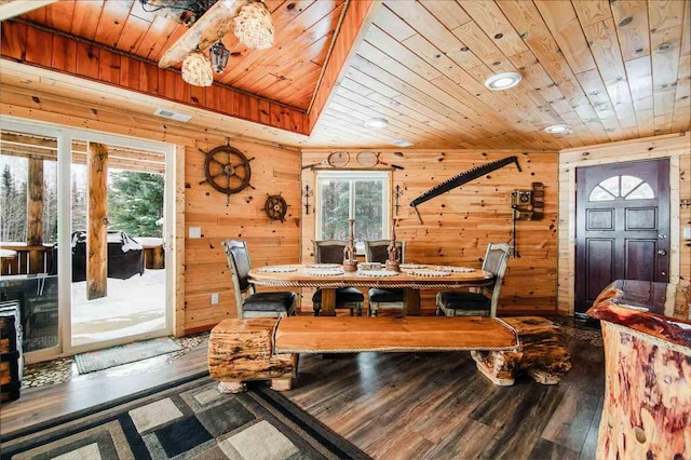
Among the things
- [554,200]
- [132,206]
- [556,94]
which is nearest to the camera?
[556,94]

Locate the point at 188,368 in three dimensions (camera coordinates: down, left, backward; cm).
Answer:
(114, 129, -245)

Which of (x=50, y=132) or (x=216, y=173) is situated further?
(x=216, y=173)

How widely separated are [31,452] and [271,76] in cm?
300

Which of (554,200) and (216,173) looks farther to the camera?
(554,200)

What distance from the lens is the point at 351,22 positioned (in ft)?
6.13

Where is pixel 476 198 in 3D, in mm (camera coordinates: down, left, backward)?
(-448, -1847, -4215)

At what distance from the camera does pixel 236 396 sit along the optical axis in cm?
204

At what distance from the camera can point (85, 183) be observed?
9.27ft

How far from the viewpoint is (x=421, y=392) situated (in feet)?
6.93

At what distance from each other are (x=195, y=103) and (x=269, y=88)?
0.71 metres

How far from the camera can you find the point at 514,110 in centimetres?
286

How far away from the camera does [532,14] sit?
159 centimetres

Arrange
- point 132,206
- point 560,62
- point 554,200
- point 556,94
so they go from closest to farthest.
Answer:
point 560,62
point 556,94
point 132,206
point 554,200

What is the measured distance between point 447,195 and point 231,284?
3.09 m

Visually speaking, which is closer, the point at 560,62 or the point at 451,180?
the point at 560,62

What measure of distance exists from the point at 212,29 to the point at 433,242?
3511mm

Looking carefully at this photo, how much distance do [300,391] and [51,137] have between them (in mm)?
3027

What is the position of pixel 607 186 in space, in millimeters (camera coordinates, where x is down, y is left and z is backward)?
(-562, -3367, -3850)

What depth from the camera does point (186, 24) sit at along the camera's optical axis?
188 centimetres

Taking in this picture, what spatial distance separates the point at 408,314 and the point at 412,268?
45 centimetres

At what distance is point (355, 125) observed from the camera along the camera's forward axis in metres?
3.30

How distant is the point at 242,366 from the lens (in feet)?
6.75
